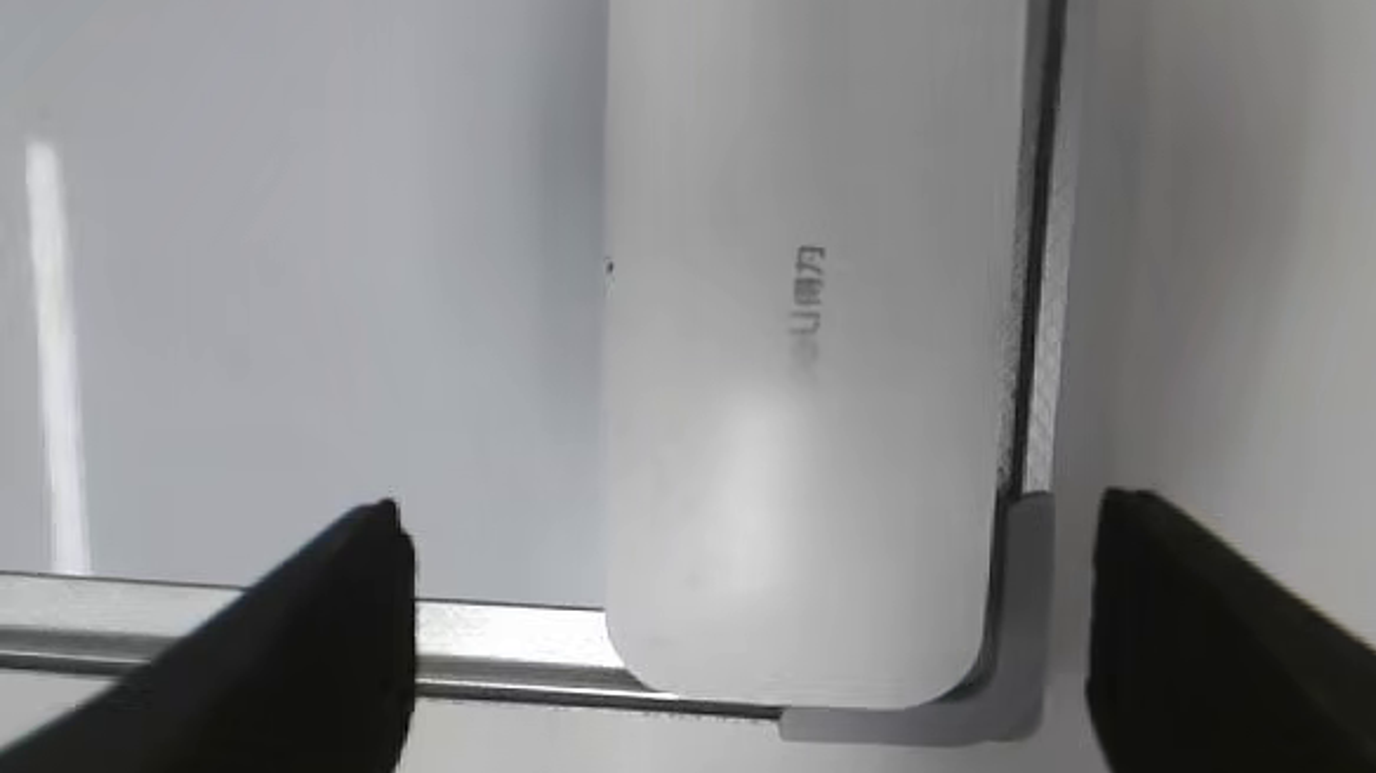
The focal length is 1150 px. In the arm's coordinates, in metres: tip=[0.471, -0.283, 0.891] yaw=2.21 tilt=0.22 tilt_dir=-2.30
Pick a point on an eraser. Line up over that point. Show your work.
Eraser: pixel (811, 281)
Going straight down, the gripper lands at: (758, 408)
Offset right in the image ≈ 0.008 m
Offset up in the image ≈ 0.020 m
Image right, in the arm's axes = (cos(yaw), sin(yaw)) = (cos(2.21), sin(2.21)) = (-0.597, 0.803)
Image up, in the arm's axes = (-sin(yaw), cos(yaw)) = (-0.803, -0.597)
Move = offset right · image right + offset up · image up = 0.008 · (-0.597, 0.803) + 0.020 · (-0.803, -0.597) = (-0.021, -0.006) m
New position = tip + move = (0.471, -0.283) + (-0.021, -0.006) = (0.450, -0.289) m
Distance to move = √((-0.021)² + (-0.006)²) = 0.022 m
Lined up already (within 0.02 m)? 0.022 ≥ 0.02, so no
